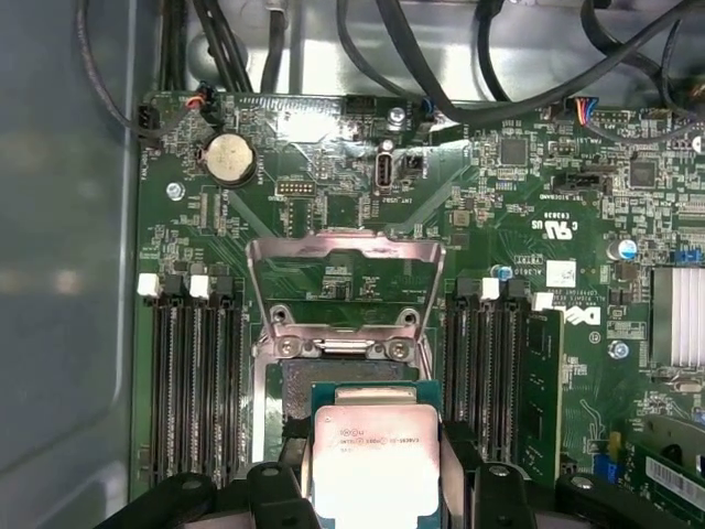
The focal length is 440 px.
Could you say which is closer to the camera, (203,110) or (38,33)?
(38,33)

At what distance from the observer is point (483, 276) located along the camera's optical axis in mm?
191

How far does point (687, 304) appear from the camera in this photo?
0.185 meters

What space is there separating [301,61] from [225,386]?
0.153 meters

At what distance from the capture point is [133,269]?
189 millimetres

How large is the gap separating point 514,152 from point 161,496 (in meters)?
0.181

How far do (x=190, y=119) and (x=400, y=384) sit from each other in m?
0.143

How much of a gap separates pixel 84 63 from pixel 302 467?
0.505 ft

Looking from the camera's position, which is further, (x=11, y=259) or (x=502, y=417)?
(x=502, y=417)

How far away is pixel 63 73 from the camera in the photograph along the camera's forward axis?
0.465 ft

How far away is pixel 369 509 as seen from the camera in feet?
0.458

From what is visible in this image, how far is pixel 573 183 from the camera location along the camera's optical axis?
18.3 cm

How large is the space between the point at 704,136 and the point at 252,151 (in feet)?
0.663

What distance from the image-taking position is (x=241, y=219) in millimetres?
190

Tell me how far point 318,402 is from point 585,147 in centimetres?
15.9

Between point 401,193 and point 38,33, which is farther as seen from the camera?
point 401,193

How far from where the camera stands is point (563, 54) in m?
0.207

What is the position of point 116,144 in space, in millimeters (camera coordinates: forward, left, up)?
(175, 96, 51)

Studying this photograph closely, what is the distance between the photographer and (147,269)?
0.620 ft

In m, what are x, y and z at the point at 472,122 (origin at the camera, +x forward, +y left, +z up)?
(0.180, -0.050, 0.061)

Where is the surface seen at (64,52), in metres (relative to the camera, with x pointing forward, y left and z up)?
(0.142, 0.095, 0.072)
